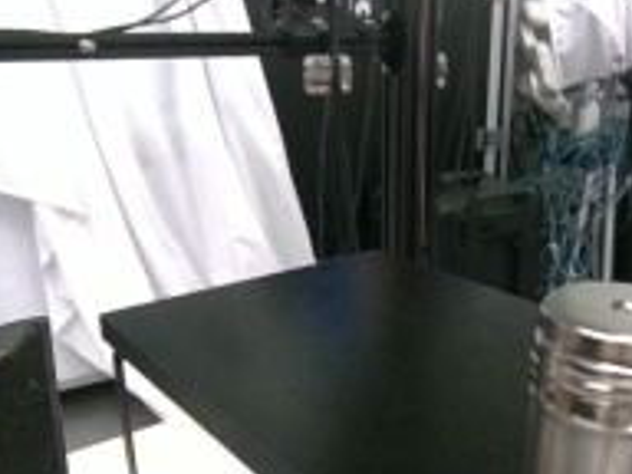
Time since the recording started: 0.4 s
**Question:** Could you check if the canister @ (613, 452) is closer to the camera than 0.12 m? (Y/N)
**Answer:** N

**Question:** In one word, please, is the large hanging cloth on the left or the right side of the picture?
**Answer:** Left

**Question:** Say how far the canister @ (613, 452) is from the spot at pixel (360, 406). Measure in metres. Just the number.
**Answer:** 0.14

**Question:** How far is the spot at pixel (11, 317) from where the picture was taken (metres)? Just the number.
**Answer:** 1.88

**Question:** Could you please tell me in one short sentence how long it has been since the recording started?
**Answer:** It has been 0.4 s since the recording started.

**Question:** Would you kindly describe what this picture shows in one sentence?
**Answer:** A black flat-topped surface stands in a cluttered workspace, with a shiny metal canister at the lower right, white cloth hanging on the left, and dark frames and cables behind.

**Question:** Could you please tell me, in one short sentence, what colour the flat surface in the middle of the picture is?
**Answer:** The flat surface is black.

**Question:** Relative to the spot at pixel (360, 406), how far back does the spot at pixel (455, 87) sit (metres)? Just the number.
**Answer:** 2.18

